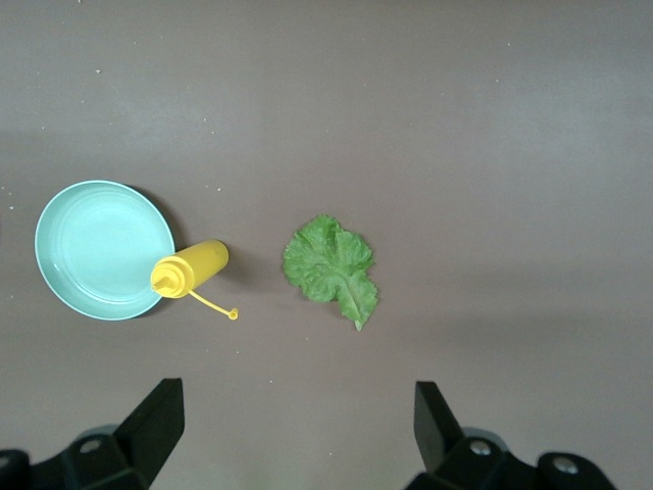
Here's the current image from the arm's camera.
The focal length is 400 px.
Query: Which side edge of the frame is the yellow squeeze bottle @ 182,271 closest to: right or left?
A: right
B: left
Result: B: left
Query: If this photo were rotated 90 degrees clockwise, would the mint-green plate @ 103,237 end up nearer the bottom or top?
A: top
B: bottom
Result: A: top
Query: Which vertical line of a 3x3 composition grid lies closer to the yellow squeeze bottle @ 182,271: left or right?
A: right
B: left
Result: B: left
